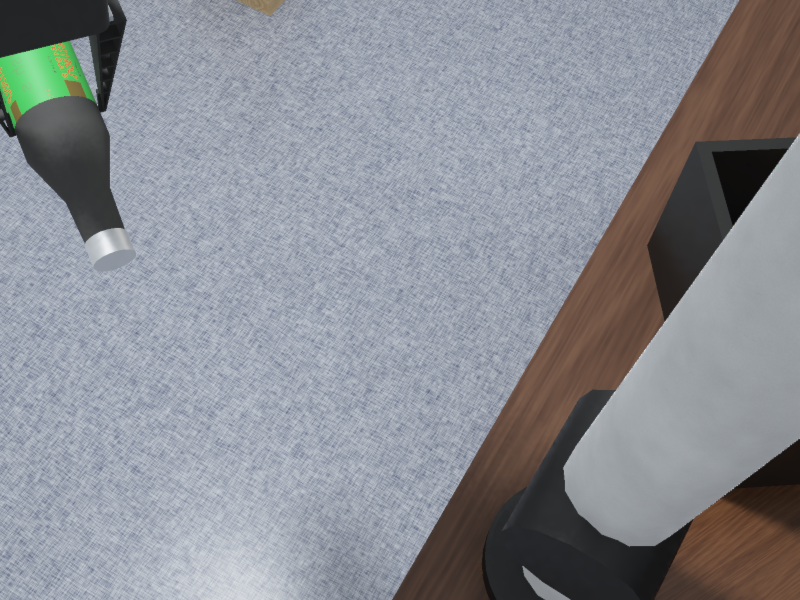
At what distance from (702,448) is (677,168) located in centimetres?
64.8

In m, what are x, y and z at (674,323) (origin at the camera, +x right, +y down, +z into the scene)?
(0.123, 0.011, 0.433)

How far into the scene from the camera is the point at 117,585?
155.7 centimetres

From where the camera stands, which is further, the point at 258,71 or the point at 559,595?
the point at 258,71

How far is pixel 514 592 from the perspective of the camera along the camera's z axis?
784 mm

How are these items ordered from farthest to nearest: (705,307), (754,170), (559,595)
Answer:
(754,170), (559,595), (705,307)

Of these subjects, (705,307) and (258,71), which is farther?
(258,71)

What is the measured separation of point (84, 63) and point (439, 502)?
4.018ft

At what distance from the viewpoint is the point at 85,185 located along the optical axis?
0.661m

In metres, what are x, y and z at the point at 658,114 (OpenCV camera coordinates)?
(0.552, -0.396, 2.059)

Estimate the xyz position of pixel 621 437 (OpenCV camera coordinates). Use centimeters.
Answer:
(11.7, 7.3, 51.0)

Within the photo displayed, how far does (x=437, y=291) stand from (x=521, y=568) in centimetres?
106.9

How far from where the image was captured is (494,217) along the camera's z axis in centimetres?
192.1

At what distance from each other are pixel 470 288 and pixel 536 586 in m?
1.096

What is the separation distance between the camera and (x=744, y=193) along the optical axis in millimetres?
898

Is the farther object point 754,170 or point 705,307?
point 754,170

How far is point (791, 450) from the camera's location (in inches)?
30.87

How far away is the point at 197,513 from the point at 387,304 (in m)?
0.513

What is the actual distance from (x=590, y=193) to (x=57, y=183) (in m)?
1.439

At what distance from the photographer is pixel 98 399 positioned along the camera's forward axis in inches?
67.40

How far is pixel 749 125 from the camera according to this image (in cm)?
107.1

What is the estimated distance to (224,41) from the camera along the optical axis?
2.129m

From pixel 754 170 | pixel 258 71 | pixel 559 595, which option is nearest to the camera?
pixel 559 595
